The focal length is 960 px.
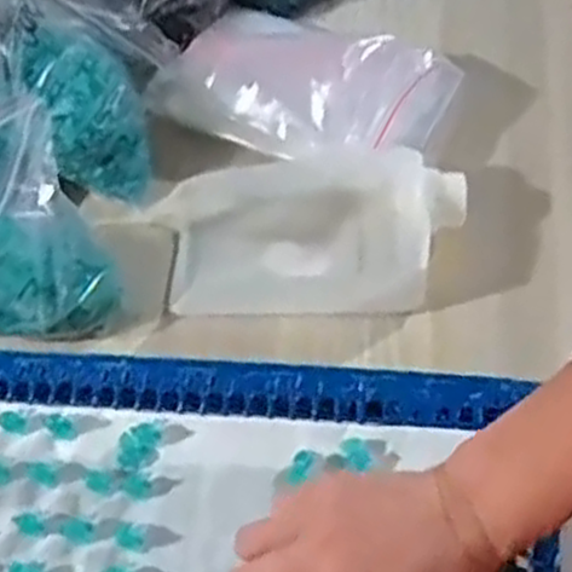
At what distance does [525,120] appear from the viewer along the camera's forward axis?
71.3cm

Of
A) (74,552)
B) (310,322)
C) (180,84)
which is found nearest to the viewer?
(74,552)

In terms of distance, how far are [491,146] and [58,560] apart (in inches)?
16.34

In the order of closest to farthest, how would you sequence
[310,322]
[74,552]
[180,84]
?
[74,552] < [310,322] < [180,84]

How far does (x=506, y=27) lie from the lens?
0.762m

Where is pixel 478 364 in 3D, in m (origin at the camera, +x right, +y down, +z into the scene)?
(0.124, 0.051, 0.623)

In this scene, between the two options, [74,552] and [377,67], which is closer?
[74,552]

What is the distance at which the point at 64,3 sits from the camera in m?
0.659

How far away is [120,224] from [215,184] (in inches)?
3.06

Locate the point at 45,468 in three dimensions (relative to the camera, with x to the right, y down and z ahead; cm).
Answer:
(-13.4, 10.1, 52.8)

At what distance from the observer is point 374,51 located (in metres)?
0.686

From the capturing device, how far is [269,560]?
44.5 centimetres

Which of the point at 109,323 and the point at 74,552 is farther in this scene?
the point at 109,323

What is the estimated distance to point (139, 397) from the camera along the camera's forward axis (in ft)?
1.830

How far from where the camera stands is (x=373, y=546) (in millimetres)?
432

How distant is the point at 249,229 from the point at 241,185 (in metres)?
0.033

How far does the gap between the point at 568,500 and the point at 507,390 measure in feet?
0.387

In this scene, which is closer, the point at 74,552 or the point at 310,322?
the point at 74,552

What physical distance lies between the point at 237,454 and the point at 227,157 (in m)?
0.272

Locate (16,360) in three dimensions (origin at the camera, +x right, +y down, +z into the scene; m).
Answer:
(-0.161, 0.045, 0.568)

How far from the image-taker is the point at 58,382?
0.557 meters

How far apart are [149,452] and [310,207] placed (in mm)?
226

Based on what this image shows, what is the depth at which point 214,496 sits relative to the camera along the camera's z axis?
1.725ft
